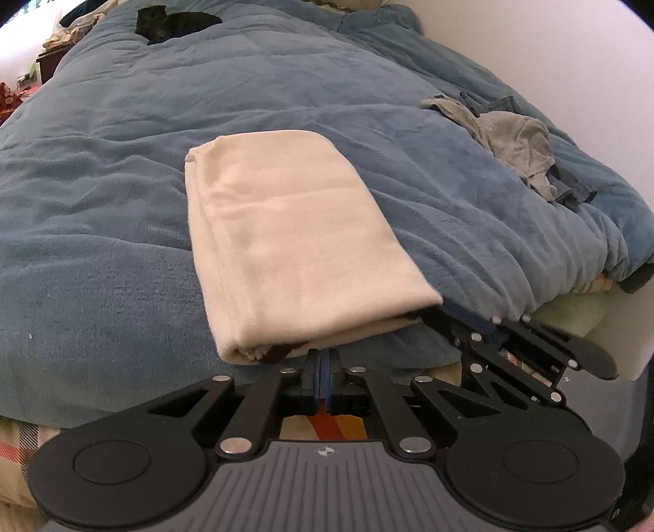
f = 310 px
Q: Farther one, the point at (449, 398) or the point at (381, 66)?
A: The point at (381, 66)
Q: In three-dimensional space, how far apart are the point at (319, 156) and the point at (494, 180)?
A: 224 millimetres
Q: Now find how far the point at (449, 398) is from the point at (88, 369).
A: 183 millimetres
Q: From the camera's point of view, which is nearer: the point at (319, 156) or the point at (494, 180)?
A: The point at (319, 156)
